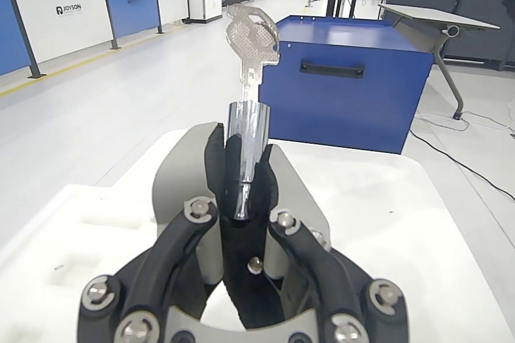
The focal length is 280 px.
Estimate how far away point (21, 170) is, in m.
1.554
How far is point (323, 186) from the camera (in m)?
0.522
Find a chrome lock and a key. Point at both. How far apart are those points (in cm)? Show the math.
Chrome lock: pixel (246, 141), depth ≈ 11.2 cm
Key: pixel (253, 39), depth ≈ 12.4 cm
Offset in the image plane ≈ 4.7 cm
Depth offset = 12.4 − 11.2 = 1.2 cm
Distance = √(offset in the image plane² + depth offset²) = √(4.7² + 1.2²) = 4.9 cm
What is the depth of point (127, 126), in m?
2.035
